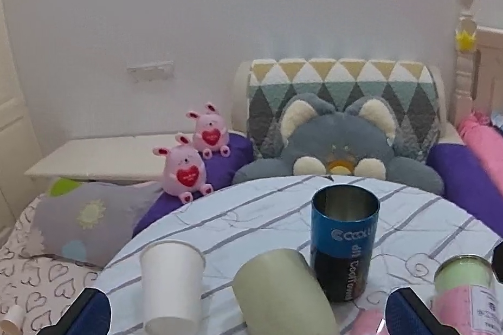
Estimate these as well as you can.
The grey cushion located at [340, 153] needs to end up where the white paper cup located at [171, 291] is; how far left/right, up/down and forward/back should it go by the camera's axes?
Options: right 350 millimetres; up 214 millimetres; back 650 millimetres | right 350 millimetres; down 214 millimetres; back 650 millimetres | left 350 millimetres; up 214 millimetres; back 650 millimetres | left 350 millimetres; down 214 millimetres; back 650 millimetres
left 350 millimetres; down 214 millimetres; back 650 millimetres
When the pale green cup located at [286, 315] is moved to the white paper cup located at [171, 291], does it go right or left in the photo?
Options: right | left
left
Seen from the wrist camera, is moving the white paper cup located at [171, 291] toward the pink-labelled can located at [465, 299] a move to the right or to the left?
Options: right | left
right
Quick one: the blue can located at [343, 250] narrower than 25 millimetres?
Options: No | Yes
No
Taking the white paper cup located at [171, 291] as the reference point, is the blue can located at [343, 250] to the right or to the left in the picture?
Options: left | right
right
To get the blue can located at [343, 250] onto the grey cushion located at [340, 153], is the required image direction down or up?
Options: up | down
up
Answer farther or closer: relative to the camera, which way must the pale green cup located at [286, 315] move to reach the grey cushion located at [340, 153]?
Options: closer | farther
farther
The direction from the pink-labelled can located at [465, 299] to the grey cushion located at [340, 153] in the image: down or up?
Options: up | down
up
